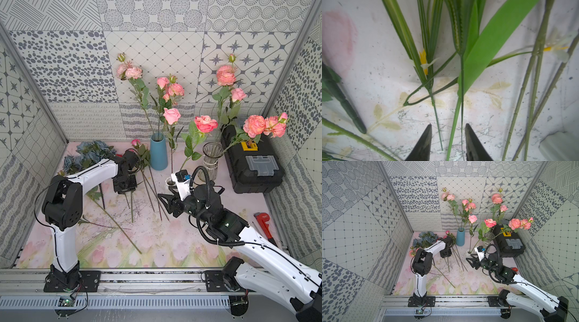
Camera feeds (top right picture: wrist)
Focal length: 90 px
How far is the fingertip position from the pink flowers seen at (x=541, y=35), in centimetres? Distance from the claw tips to the pink flowers seen at (x=541, y=35) is estimated at 13.5 centimetres.
